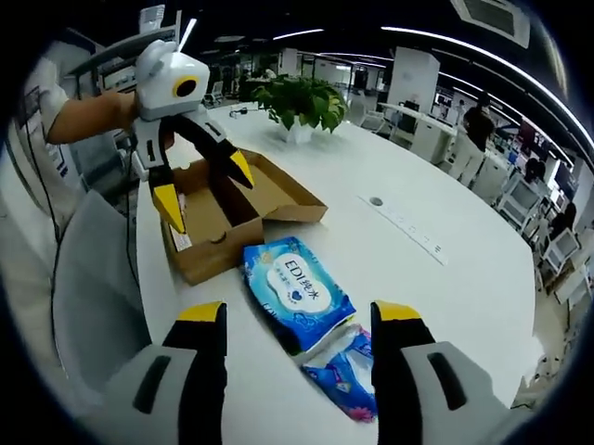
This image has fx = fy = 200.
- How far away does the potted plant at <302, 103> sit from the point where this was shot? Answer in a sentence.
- Along the camera's viewing axis, the potted plant at <302, 103> is 620 millimeters out.
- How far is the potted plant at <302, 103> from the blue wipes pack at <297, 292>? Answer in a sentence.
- distance from the potted plant at <302, 103> to the blue wipes pack at <297, 292> is roughly 632 millimeters
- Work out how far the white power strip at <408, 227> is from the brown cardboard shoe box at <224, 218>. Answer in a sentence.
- The segment joining the white power strip at <408, 227> and the brown cardboard shoe box at <224, 218> has a length of 448 millimeters.
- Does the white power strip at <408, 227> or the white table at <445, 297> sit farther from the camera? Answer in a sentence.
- Given the white power strip at <408, 227> and the white table at <445, 297>, the farther one from the lens is the white power strip.
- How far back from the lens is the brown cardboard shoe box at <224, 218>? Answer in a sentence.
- From the lens, the brown cardboard shoe box at <224, 218> is about 422 millimeters away.
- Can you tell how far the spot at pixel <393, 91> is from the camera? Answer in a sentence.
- The spot at pixel <393, 91> lies at roughly 4043 millimeters from the camera.
